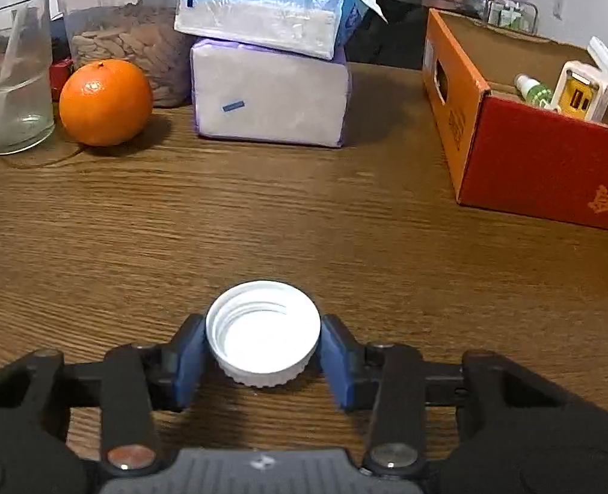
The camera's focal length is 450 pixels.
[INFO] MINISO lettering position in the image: MINISO lettering not visible
[INFO] pixel (x=507, y=313) depth: 19.4 centimetres
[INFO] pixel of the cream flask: not in frame
[INFO] deeper of pixel (x=488, y=210) and pixel (x=423, y=311): pixel (x=488, y=210)
[INFO] camera depth of the wooden worktop at (x=207, y=236): 22.1 centimetres
[INFO] red cardboard box visible: yes
